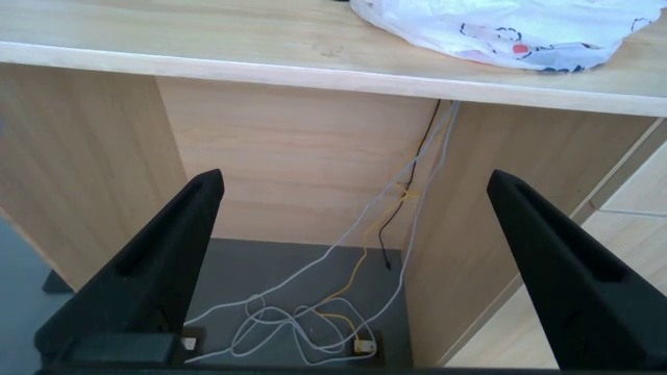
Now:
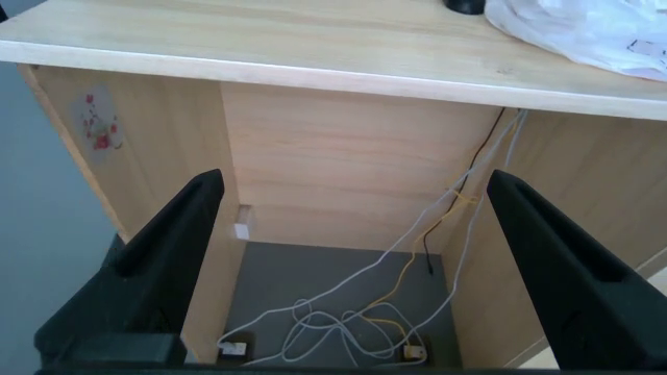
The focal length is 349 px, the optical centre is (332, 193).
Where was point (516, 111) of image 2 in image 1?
[449, 104]
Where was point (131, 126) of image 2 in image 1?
[16, 116]
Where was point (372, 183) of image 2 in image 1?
[320, 178]
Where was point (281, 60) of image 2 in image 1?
[85, 43]
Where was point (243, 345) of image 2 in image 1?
[192, 340]
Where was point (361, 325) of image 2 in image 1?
[313, 320]
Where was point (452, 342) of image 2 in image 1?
[404, 336]
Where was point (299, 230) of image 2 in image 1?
[255, 226]
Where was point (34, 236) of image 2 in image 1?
out of view
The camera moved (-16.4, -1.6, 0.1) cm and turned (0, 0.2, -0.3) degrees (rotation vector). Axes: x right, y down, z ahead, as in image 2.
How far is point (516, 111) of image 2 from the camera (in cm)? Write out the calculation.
Same point in image 1: (449, 104)
Lens distortion: small
Without the rotation = (449, 104) rotated by (0, -0.2, 0.3) degrees = (448, 105)
Parallax in x = 448 - 516 = -68 px
Pixels from centre = 448 - 332 = 116 px
Depth = (focal length × move right - pixels from centre × move ahead) / parallax = (349 × (-16.4) - 116 × 0.1) / (-68) = (-5723.6 - 11.6) / (-68) = -5735.2 / (-68) = 84.3 cm
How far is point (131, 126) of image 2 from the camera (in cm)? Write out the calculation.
Same point in image 1: (16, 116)
Lens distortion: small
Without the rotation = (16, 116) rotated by (0, -0.2, 0.3) degrees = (14, 114)
Parallax in x = 14 - 131 = -117 px
Pixels from centre = 14 - 332 = -318 px
Depth = (focal length × move right - pixels from centre × move ahead) / parallax = (349 × (-16.4) - (-318) × 0.1) / (-117) = (-5723.6 - (-31.8)) / (-117) = -5691.8 / (-117) = 48.6 cm
